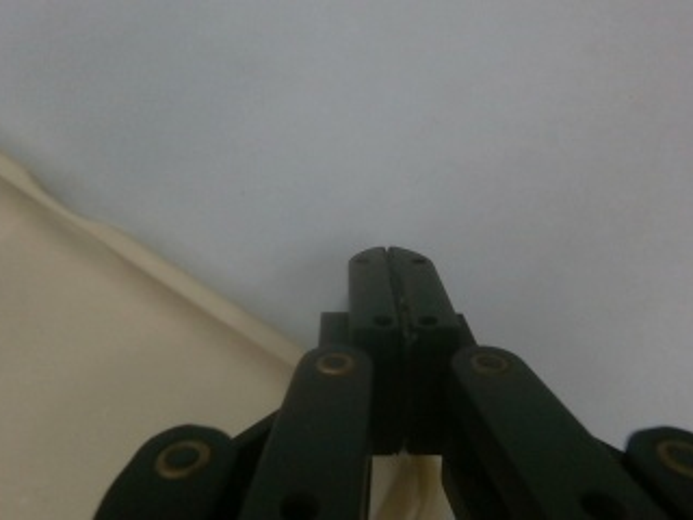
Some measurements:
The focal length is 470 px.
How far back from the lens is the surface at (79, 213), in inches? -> 4.1
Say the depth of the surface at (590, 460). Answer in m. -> 0.052
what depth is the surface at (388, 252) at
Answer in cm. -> 11.4
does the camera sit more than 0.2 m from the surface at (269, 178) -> No.
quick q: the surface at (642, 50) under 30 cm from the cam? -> Yes.
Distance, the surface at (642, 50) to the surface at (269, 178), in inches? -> 4.9
